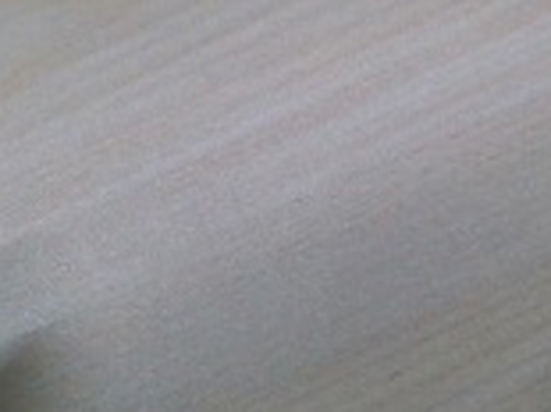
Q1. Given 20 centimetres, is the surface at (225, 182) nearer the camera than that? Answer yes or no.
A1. yes

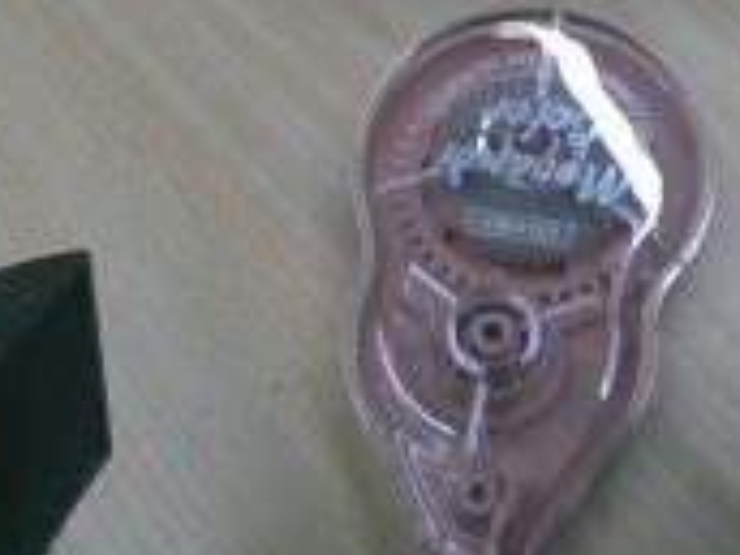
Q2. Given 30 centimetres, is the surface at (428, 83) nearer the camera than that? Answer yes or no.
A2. yes

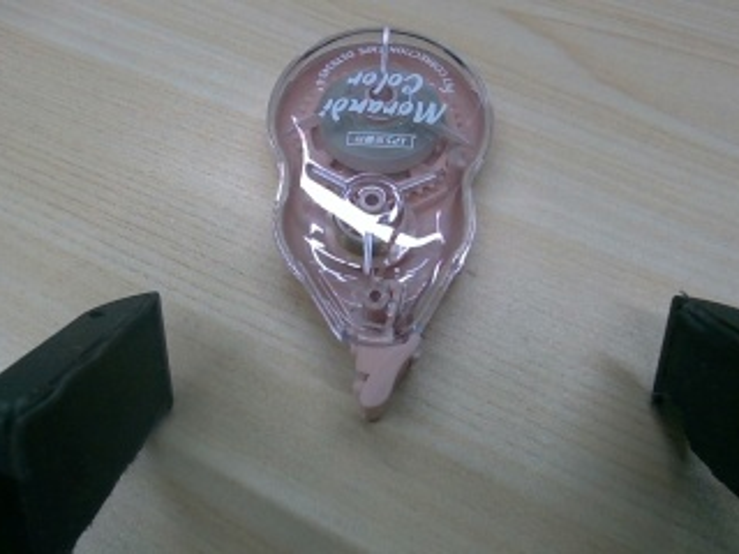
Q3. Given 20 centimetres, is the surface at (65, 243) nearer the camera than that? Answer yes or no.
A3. yes

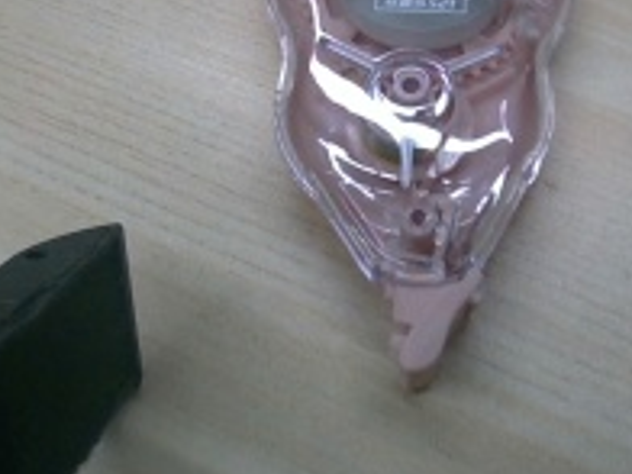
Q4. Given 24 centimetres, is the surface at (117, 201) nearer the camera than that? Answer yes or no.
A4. yes

